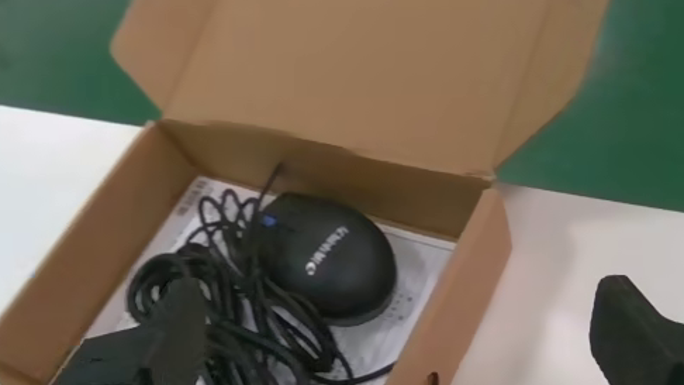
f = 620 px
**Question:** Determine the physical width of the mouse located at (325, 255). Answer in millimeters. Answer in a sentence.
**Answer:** A gripper closing on the mouse located at (325, 255) needs an opening of about 49 millimeters.

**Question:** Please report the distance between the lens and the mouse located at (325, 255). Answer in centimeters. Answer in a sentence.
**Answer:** The z-distance from the camera to the mouse located at (325, 255) is 28.4 centimeters.

